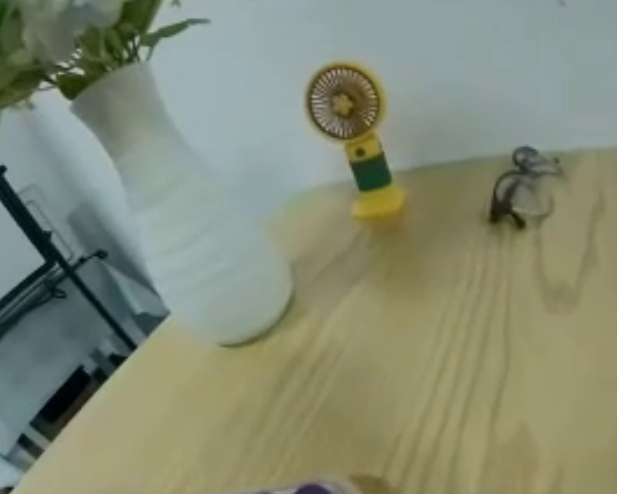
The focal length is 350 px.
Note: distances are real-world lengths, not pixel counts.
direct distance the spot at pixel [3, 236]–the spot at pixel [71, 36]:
780 mm.
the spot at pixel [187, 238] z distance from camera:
213 mm.
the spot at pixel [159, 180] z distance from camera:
208 mm.
